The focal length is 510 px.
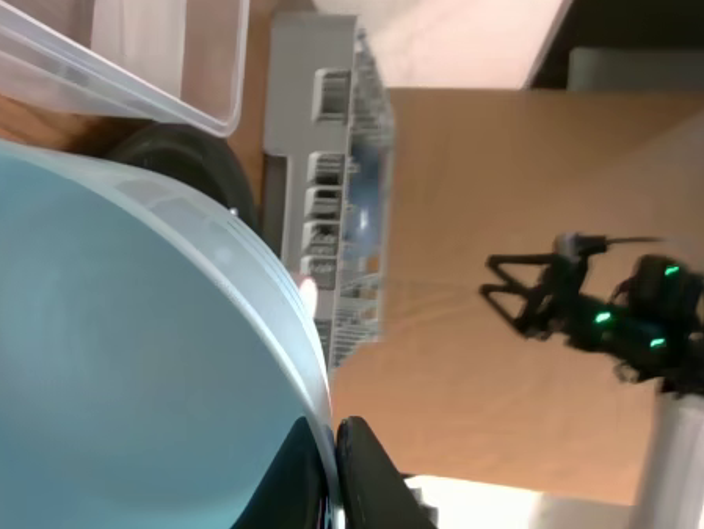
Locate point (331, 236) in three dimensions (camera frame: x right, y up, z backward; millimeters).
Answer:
(-24, 32, -587)

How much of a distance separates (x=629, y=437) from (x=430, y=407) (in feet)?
1.268

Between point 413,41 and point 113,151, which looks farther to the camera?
point 413,41

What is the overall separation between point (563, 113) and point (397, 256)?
43.5cm

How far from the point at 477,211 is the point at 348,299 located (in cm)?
32.0

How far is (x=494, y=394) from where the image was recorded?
3.473 ft

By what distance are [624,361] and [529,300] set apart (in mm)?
126

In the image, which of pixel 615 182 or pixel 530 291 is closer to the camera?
pixel 530 291

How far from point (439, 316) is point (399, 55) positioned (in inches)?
20.40

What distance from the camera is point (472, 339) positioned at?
106.3cm

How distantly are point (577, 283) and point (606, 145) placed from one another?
553mm

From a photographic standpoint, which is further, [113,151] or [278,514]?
[113,151]

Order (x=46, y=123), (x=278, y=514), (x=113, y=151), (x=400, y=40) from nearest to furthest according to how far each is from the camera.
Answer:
(x=278, y=514), (x=46, y=123), (x=113, y=151), (x=400, y=40)

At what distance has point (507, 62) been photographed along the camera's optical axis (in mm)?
941

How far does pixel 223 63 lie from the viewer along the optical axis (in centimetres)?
26.8

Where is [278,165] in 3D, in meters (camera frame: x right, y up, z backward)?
(-0.087, 0.116, -0.594)

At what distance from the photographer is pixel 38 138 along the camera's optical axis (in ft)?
0.859

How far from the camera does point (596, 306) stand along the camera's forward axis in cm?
58.2

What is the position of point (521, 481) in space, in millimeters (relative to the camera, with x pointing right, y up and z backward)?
(346, -444, -1056)

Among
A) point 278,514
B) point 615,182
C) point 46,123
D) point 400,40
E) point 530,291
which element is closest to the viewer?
point 278,514

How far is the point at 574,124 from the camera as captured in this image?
3.346 feet

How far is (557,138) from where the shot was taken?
40.39 inches

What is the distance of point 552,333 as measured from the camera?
1.966 feet
